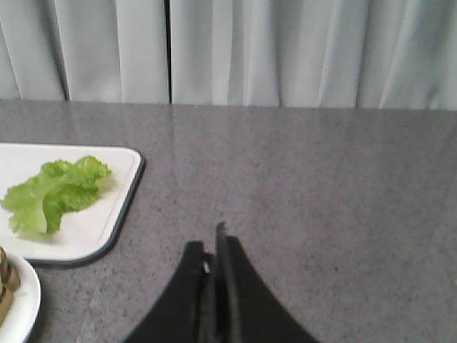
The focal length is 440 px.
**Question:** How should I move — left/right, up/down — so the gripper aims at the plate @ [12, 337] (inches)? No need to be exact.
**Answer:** 7 inches left / 8 inches down.

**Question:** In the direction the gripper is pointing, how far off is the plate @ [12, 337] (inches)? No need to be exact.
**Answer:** Around 8 inches.

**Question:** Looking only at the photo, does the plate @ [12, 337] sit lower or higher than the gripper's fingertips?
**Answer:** Lower.

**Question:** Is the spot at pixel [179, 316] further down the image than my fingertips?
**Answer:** Yes.

